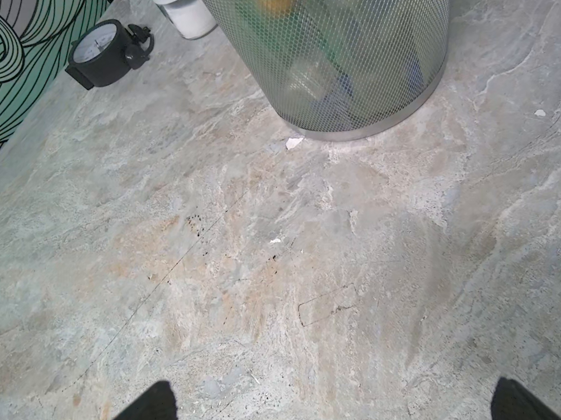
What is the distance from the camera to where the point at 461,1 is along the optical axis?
0.360 metres

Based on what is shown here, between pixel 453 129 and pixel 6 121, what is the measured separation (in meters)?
0.780

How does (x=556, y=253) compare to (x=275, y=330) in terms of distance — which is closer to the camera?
(x=556, y=253)

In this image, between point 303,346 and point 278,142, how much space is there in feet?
0.701

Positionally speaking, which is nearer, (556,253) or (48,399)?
(556,253)

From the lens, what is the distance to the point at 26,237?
0.501m

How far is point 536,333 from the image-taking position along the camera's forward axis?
202 mm

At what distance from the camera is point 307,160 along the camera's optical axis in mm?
355

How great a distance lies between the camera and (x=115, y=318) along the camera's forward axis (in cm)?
37.2

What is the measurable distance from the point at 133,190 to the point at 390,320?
355 millimetres

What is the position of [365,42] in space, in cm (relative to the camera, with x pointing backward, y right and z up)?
(-24.3, 6.6, 12.0)

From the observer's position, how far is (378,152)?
0.321 meters

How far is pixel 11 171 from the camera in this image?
0.596 meters

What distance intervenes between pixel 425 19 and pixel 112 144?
1.477 ft

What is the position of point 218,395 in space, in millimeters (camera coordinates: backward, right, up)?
(-287, -50, -148)

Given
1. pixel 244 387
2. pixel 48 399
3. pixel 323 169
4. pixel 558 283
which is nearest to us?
pixel 558 283

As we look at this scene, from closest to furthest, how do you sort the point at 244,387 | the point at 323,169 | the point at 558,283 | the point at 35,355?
the point at 558,283, the point at 244,387, the point at 323,169, the point at 35,355

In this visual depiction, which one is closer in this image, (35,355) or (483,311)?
(483,311)

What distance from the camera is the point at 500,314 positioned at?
0.712 feet

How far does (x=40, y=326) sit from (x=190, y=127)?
276mm

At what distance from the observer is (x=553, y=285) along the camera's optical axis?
209 millimetres

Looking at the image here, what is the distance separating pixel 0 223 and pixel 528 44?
0.717 meters

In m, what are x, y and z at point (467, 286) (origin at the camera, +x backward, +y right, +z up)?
(-0.235, 0.146, -0.056)
